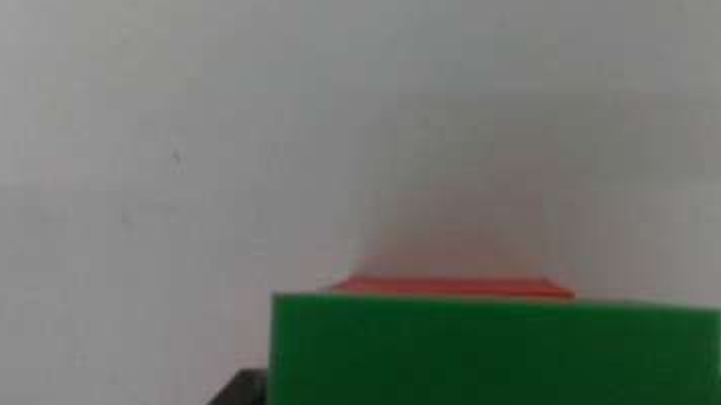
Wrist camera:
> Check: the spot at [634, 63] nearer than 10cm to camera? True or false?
false
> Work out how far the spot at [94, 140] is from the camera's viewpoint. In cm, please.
around 22.7cm
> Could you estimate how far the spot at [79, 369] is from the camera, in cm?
around 22.3cm
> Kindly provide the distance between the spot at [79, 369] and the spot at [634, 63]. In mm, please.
around 152mm
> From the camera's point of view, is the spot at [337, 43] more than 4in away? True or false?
true
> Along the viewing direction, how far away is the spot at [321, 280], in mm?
around 221mm
